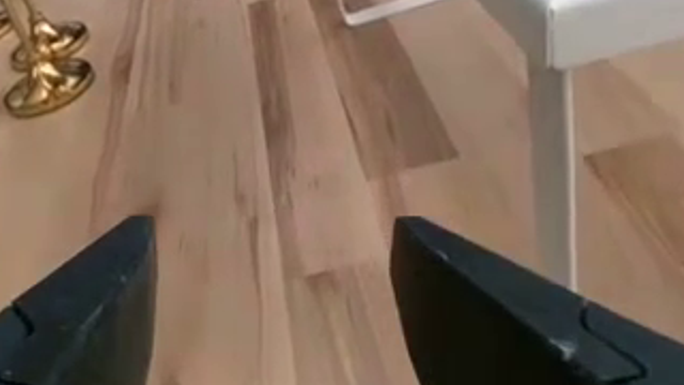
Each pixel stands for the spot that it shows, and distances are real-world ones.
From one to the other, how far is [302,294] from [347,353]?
0.04 metres

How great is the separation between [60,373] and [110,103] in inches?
15.86

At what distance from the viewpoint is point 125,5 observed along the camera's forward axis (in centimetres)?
55.9

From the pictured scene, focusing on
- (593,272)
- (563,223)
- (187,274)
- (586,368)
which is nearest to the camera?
(586,368)

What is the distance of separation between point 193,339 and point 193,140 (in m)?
0.14

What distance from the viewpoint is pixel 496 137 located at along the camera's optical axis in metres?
0.34

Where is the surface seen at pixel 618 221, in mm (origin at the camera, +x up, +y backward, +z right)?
(-10, -284, 102)

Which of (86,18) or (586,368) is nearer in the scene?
(586,368)

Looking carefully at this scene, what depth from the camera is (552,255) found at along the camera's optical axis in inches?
6.10

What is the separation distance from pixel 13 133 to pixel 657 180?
36.7cm

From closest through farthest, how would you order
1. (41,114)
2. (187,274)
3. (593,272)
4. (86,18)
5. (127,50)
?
(593,272) → (187,274) → (41,114) → (127,50) → (86,18)

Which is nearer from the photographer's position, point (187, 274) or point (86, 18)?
point (187, 274)

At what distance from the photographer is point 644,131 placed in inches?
12.58

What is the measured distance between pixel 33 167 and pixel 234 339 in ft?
0.66

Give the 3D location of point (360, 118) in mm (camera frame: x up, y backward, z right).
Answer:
(39, -367, 8)

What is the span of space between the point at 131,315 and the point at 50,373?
0.083 feet

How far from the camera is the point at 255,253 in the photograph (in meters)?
0.31

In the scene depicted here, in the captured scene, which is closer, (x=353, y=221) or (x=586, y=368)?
(x=586, y=368)

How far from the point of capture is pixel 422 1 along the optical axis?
0.45 metres

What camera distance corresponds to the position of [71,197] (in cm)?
36.4

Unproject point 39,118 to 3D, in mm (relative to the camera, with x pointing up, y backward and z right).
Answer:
(49, -440, -204)

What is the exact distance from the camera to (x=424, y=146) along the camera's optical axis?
1.116ft

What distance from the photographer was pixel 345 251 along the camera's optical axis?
0.30 meters
